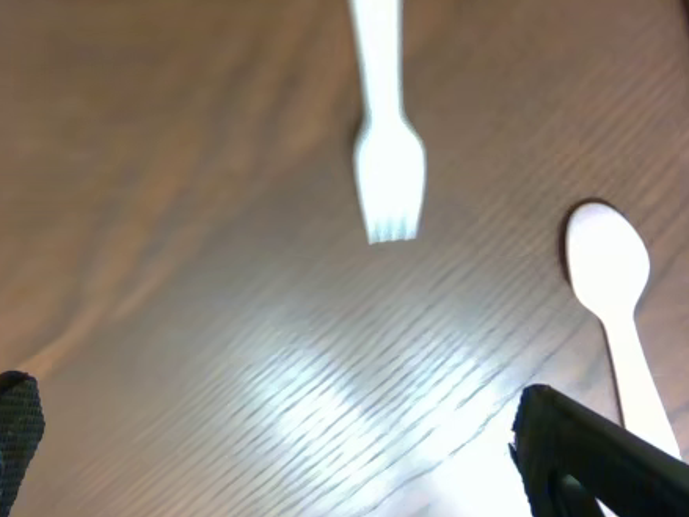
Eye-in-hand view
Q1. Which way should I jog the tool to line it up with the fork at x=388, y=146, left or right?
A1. right

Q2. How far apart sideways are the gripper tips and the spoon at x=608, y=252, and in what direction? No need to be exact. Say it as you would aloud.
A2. fifteen centimetres right

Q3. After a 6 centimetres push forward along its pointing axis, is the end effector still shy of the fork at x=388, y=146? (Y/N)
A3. Y

